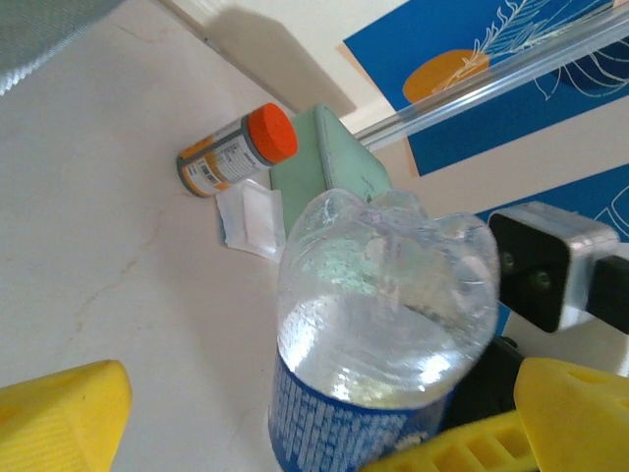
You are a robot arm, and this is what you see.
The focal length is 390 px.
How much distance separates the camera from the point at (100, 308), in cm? about 26.3 cm
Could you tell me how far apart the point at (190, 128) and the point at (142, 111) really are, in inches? about 2.3 in
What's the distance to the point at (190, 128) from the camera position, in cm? about 41.0 cm
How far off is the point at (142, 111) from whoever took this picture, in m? about 0.357 m
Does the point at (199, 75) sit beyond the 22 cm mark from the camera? yes
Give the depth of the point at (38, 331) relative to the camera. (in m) about 0.227 m
